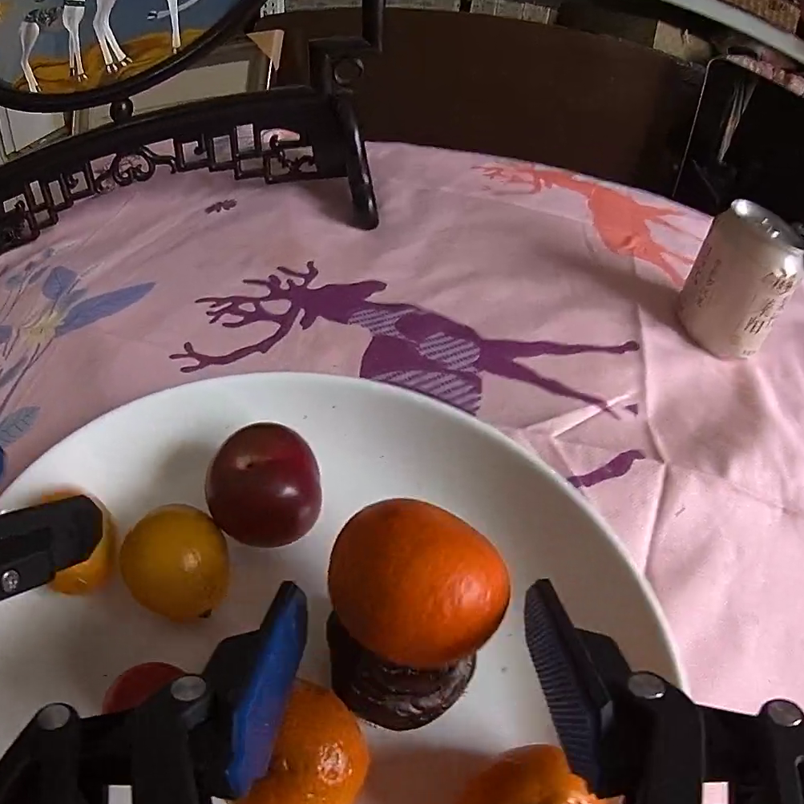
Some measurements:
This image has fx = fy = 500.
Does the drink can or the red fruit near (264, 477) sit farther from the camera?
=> The drink can is further away.
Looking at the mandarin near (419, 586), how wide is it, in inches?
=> Roughly 1.7 inches.
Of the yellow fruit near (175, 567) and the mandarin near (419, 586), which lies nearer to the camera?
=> Should be the mandarin.
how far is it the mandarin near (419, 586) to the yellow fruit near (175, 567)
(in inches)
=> It comes to 3.0 inches.
